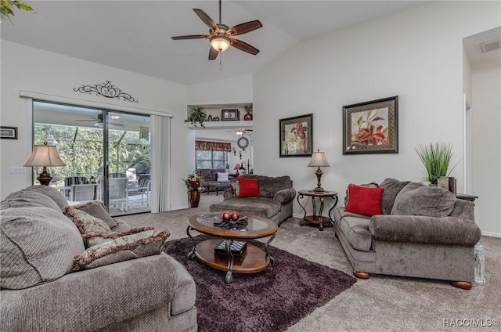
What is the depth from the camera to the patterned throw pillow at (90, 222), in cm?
171.6
